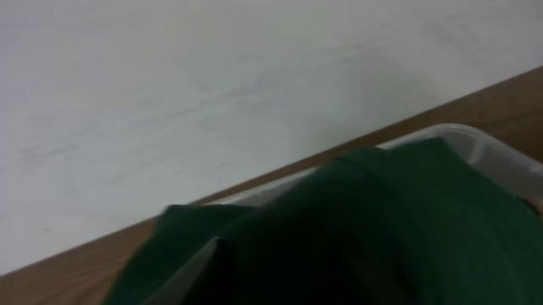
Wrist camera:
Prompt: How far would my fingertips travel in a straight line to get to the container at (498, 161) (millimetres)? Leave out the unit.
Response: 210

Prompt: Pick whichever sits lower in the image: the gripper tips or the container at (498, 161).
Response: the gripper tips

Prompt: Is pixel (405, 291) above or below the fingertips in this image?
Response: below

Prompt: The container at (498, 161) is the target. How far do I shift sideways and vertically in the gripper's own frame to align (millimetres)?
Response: right 173, down 26

